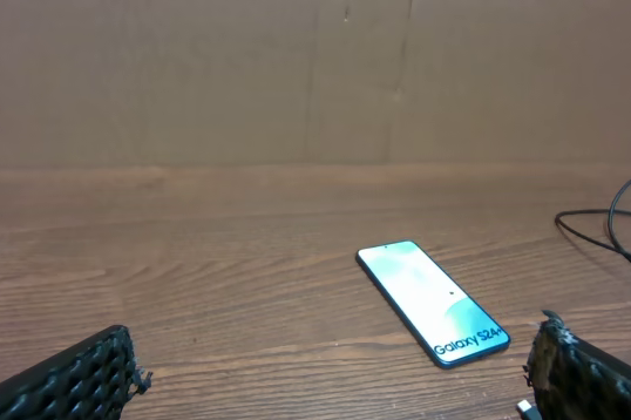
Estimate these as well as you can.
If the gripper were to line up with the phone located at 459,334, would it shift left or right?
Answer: right
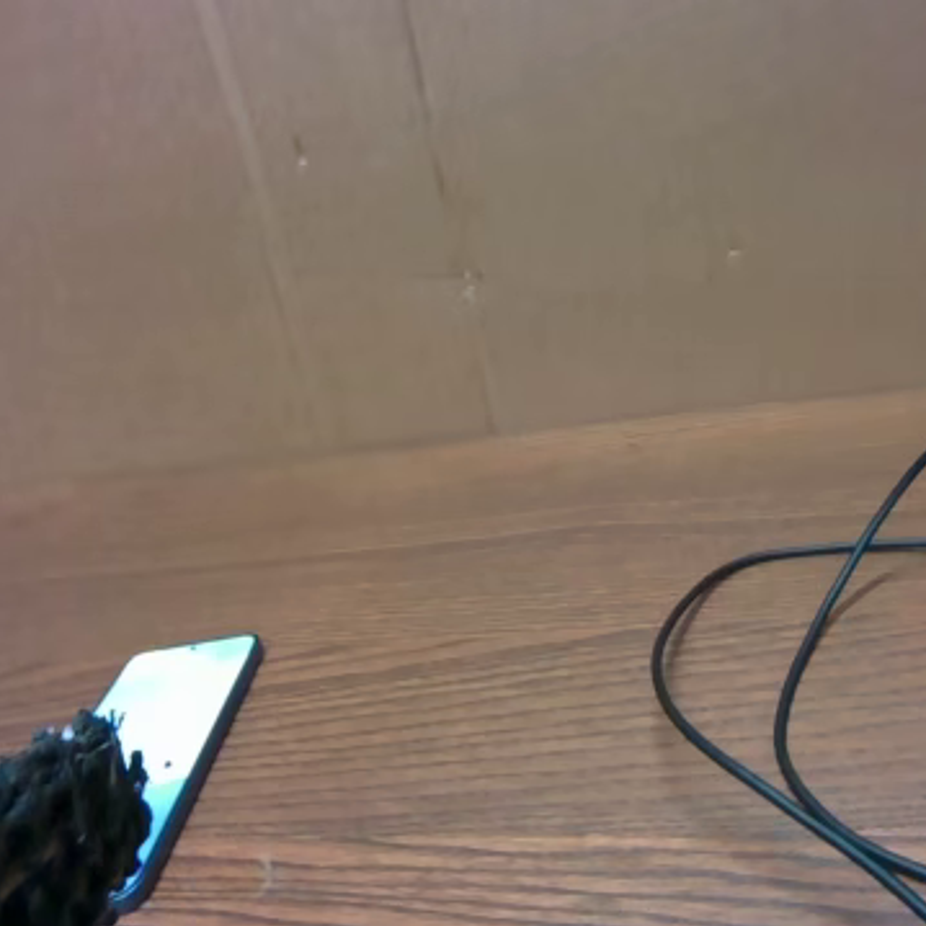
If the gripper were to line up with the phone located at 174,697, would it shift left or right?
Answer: left
